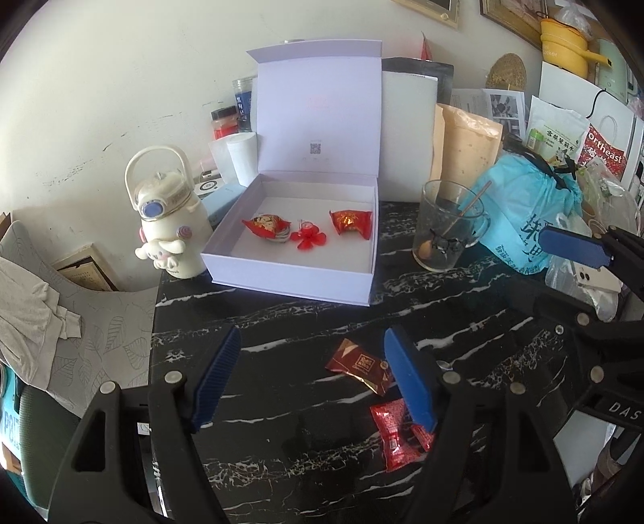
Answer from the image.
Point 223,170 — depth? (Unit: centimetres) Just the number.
47.5
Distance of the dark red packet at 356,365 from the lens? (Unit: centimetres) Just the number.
23.7
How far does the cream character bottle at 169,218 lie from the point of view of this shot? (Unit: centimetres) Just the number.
26.6
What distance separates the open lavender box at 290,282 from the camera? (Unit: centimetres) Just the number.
29.8
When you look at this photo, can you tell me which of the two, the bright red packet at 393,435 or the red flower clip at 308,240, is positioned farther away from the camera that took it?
red flower clip
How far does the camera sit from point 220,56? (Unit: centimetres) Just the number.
39.4
